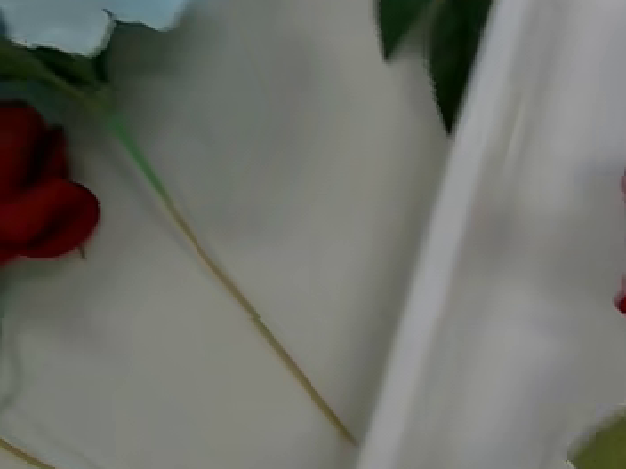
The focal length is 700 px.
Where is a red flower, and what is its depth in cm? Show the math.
Pixel: (22, 189)
Endpoints: (34, 111), (34, 256)
Apparent size = 256 − 111 = 145 px
Physical size ≈ 6.4 cm
Distance from the camera = focal length × physical size ÷ apparent size = 700 × 6.4 ÷ 145 = 30.9 cm
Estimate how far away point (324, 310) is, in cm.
30.8
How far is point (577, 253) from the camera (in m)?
0.282
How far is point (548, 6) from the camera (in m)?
0.282
